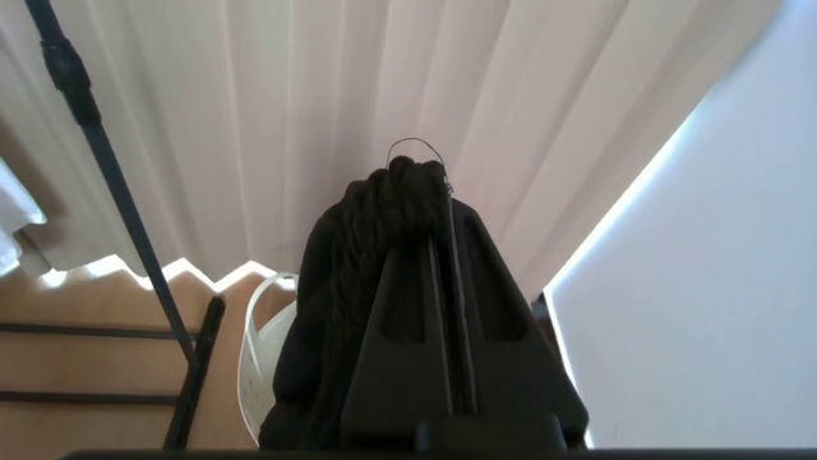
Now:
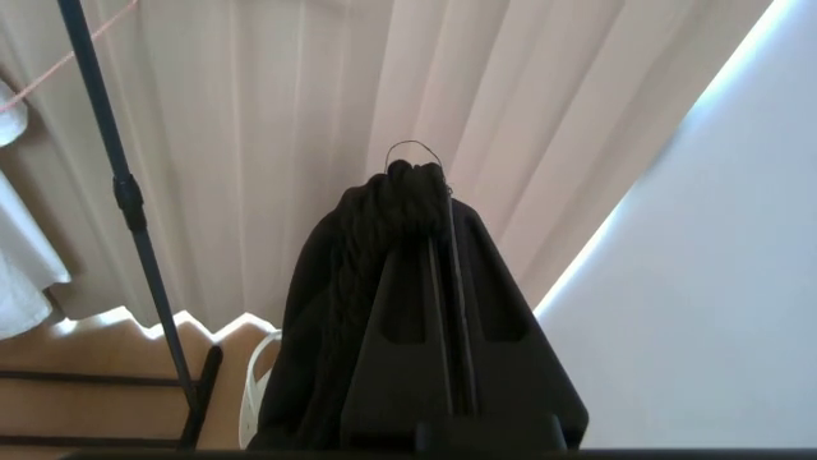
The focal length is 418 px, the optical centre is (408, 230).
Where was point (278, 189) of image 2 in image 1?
[277, 102]
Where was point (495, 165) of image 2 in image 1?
[542, 65]
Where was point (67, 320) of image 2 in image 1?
[53, 269]
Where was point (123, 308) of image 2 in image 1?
[115, 257]
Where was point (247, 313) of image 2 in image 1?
[251, 262]
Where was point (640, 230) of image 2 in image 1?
[720, 145]
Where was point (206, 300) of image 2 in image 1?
[204, 246]
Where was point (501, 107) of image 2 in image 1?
out of view
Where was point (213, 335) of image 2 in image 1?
[215, 284]
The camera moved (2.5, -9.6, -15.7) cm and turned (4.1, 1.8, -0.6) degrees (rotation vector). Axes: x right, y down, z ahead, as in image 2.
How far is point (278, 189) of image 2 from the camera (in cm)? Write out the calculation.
Same point in image 1: (277, 102)
Lens distortion: small
With the camera's turn undone = (277, 102) rotated by (-4.1, -1.8, 0.6) degrees = (266, 132)
Parallax in y = 132 − 189 = -57 px
Pixels from centre = 132 − 230 = -98 px
Depth = (focal length × move down − pixels from centre × move ahead) ÷ parallax = (418 × (-9.6) − (-98) × (-15.7)) ÷ (-57) = (-4012.8 − 1538.6) ÷ (-57) = -5551.4 ÷ (-57) = 97.4 cm
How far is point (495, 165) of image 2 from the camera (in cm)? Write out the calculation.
Same point in image 1: (542, 65)
Lens distortion: small
With the camera's turn undone = (542, 65) rotated by (-4.1, -1.8, 0.6) degrees = (526, 101)
Parallax in y = 101 − 165 = -64 px
Pixels from centre = 101 − 230 = -129 px
Depth = (focal length × move down − pixels from centre × move ahead) ÷ parallax = (418 × (-9.6) − (-129) × (-15.7)) ÷ (-64) = (-4012.8 − 2025.3) ÷ (-64) = -6038.1 ÷ (-64) = 94.3 cm
